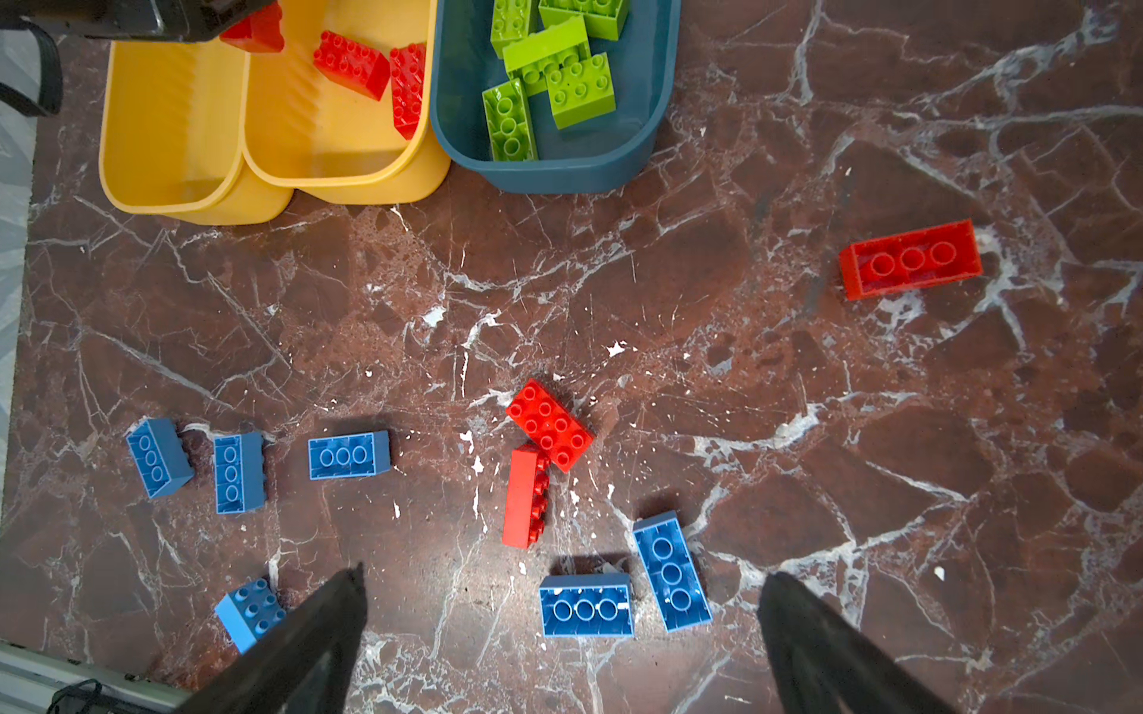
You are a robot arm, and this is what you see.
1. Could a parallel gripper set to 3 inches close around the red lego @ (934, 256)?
Yes.
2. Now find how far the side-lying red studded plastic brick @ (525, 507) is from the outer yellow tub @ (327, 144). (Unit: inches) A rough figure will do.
14
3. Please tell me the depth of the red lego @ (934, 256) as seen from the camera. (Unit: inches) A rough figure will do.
10
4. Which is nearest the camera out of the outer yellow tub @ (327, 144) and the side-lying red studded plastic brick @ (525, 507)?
side-lying red studded plastic brick
